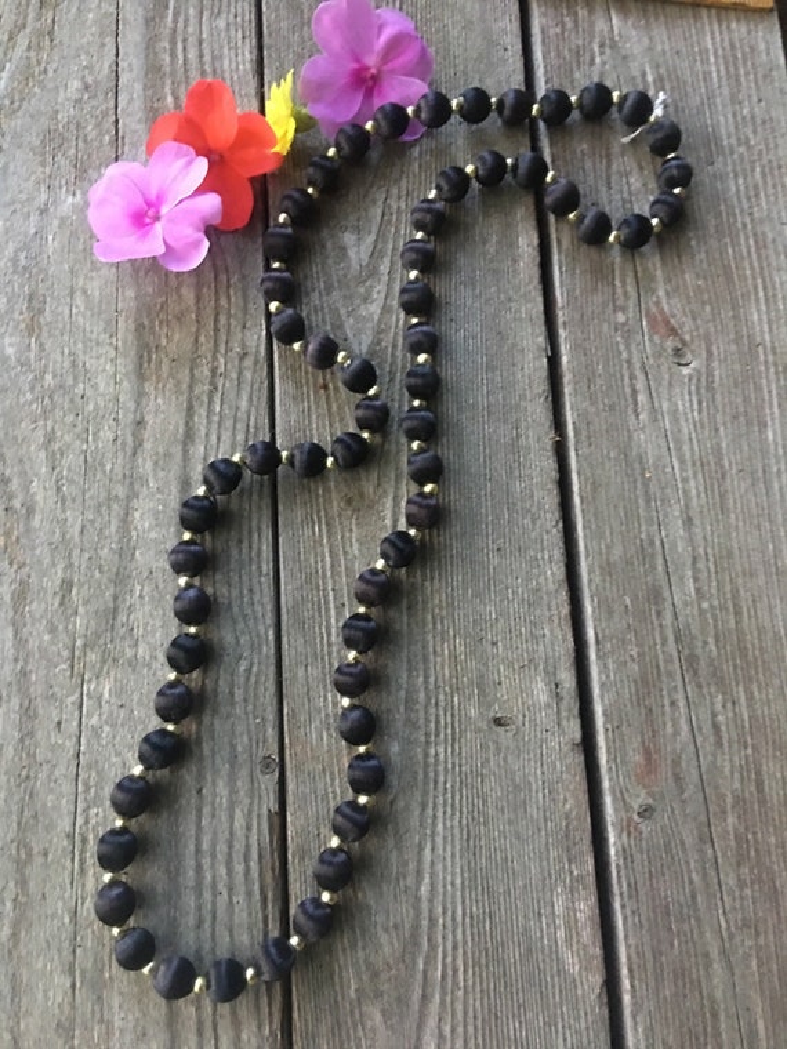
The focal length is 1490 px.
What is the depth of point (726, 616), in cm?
52.6
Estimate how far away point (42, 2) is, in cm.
59.0
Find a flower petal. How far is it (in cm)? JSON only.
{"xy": [188, 231], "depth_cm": 54.4}
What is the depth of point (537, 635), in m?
0.522
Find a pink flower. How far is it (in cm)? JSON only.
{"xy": [153, 209], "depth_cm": 55.0}
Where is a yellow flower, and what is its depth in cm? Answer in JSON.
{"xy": [282, 113], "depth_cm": 56.3}
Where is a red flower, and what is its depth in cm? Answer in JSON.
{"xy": [221, 145], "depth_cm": 55.5}
